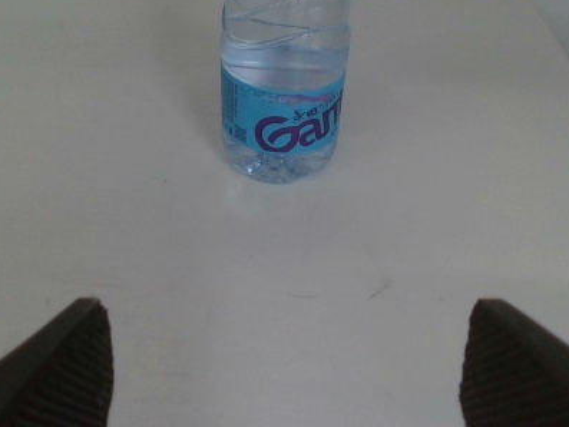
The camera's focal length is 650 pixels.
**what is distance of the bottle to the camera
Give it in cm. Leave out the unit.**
30.5

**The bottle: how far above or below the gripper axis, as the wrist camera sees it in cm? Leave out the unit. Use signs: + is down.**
-1.9

